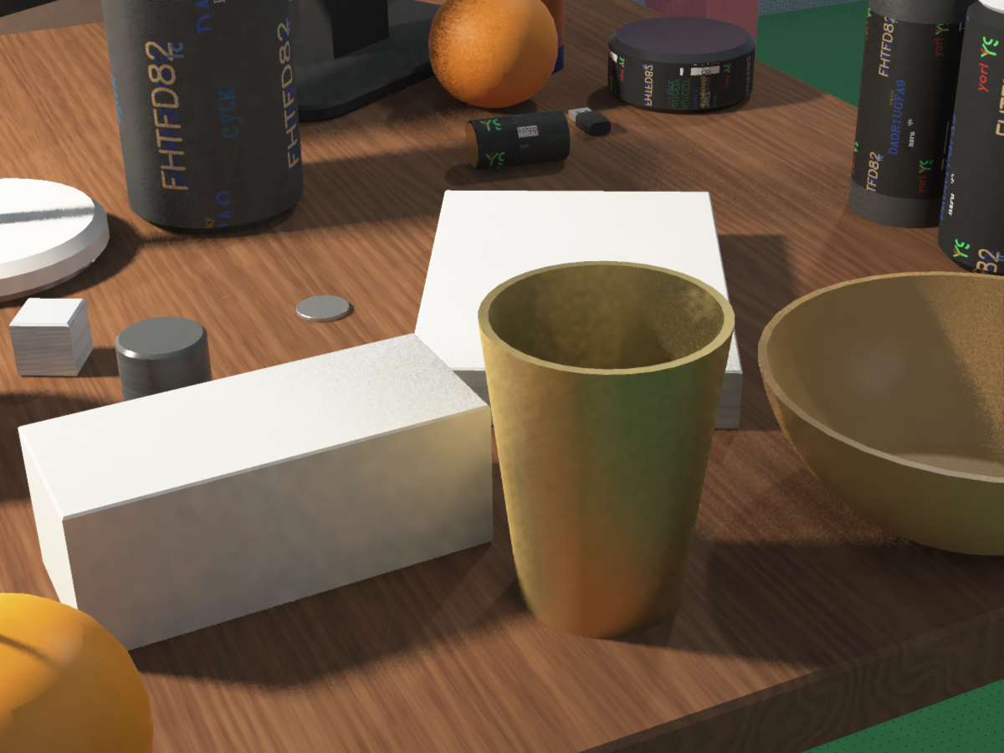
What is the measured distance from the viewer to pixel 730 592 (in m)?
0.488

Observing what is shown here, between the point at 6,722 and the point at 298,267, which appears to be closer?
the point at 6,722

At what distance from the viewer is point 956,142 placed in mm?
677

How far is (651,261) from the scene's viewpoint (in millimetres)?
650

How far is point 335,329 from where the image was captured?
65.4 centimetres

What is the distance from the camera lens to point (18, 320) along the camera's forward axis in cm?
61.1

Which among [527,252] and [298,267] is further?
[298,267]

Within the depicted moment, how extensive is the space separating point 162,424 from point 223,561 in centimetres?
4.8

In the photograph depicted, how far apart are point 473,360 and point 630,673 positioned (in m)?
0.160

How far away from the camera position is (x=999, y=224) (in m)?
0.670

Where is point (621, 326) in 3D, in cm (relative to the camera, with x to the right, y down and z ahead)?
(3.7, -1.5, 48.2)

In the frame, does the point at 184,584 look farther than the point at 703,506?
No

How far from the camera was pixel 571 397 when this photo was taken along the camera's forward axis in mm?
420

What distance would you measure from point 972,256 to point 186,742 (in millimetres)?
417

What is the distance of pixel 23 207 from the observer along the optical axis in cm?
72.9

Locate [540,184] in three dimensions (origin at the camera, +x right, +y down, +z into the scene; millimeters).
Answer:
(19, -98, 795)

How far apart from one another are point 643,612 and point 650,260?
0.220 m
